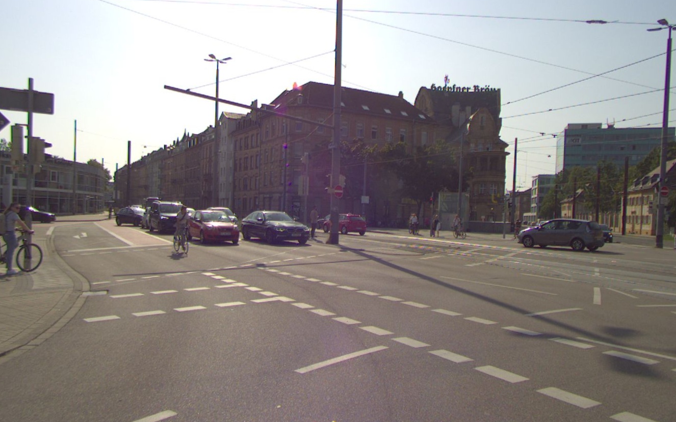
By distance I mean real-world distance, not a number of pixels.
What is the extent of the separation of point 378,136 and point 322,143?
1553 centimetres

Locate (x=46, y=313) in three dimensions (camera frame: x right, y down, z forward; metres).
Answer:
(-4.30, 1.46, 7.08)

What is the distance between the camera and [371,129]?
74.1 meters

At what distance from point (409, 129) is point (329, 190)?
5579cm

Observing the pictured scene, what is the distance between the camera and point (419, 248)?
23.1m

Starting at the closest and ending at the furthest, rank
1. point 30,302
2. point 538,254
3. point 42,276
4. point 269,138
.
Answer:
1. point 30,302
2. point 42,276
3. point 538,254
4. point 269,138

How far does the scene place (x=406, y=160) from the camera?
77625mm

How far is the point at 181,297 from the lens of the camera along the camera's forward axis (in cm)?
890

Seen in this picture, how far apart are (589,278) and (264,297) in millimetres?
9284

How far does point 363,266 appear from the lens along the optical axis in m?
14.6

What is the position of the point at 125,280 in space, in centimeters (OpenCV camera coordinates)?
(-474, 148, 1084)

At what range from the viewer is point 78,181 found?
73272 millimetres

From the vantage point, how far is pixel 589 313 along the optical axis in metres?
8.48

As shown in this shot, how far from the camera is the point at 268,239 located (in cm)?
2290

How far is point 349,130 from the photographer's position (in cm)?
7223

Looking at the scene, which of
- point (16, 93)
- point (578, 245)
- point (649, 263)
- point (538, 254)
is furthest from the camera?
point (578, 245)

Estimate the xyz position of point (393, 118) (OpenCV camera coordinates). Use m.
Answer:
(8.06, -13.20, 76.05)

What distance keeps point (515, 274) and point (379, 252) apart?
6070 millimetres

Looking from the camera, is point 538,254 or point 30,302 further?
point 538,254

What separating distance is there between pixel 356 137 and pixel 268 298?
5580cm

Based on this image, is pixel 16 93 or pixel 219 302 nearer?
pixel 219 302

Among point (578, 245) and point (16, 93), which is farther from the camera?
point (578, 245)

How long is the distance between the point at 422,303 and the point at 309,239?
56.3 feet
